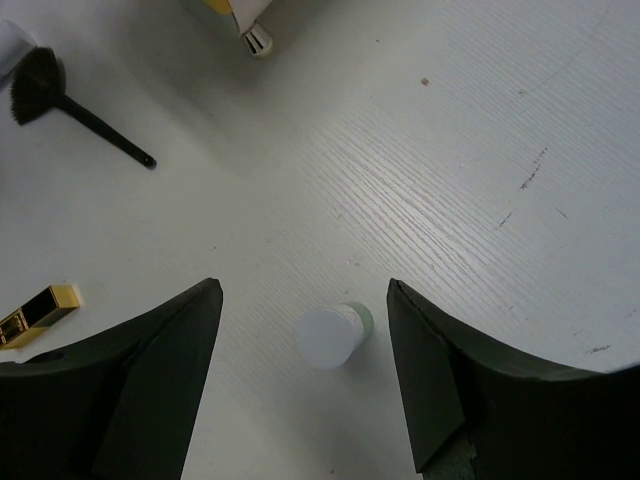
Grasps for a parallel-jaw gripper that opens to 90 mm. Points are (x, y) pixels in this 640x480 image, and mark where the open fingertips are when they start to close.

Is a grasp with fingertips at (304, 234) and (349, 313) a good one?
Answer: No

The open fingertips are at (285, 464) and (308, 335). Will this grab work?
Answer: No

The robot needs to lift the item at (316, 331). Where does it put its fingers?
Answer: [[313, 291], [356, 376]]

